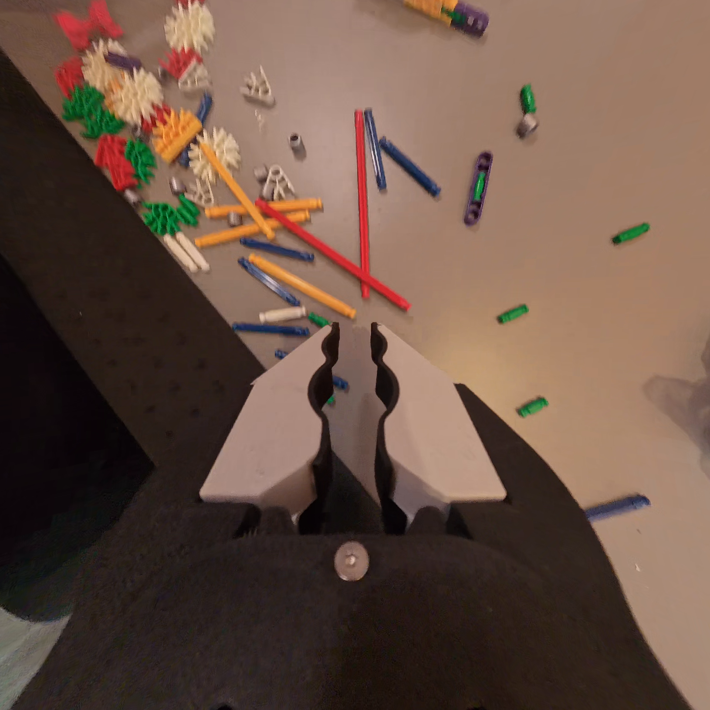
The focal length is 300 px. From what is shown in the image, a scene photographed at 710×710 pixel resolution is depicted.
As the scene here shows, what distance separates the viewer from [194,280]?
222 mm

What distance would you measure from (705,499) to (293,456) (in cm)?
25.3

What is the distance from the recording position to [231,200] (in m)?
0.22

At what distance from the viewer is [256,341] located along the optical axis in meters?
0.21

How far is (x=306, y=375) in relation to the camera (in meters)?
0.10

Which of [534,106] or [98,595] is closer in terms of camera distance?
[98,595]

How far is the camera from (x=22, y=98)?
0.750 feet

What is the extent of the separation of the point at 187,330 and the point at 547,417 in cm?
24.1

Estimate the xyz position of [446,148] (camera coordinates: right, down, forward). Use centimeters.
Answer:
(6.2, -14.0, 20.2)

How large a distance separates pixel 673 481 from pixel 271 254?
0.29 meters

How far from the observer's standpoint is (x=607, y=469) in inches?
7.22

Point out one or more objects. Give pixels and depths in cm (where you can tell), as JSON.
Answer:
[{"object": "crossed red rods", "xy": [363, 269], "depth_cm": 20.1}, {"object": "small grey ring", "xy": [296, 143]}, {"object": "yellow rod", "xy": [303, 286], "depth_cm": 20.5}]

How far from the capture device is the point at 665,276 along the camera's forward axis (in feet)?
0.60

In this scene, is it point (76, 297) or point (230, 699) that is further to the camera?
point (76, 297)

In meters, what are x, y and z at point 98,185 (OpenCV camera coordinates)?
(-0.189, -0.125, 0.219)

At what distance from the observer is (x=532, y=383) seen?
0.626ft

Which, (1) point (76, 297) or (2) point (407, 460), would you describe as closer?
(2) point (407, 460)

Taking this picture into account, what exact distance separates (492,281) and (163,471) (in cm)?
19.9
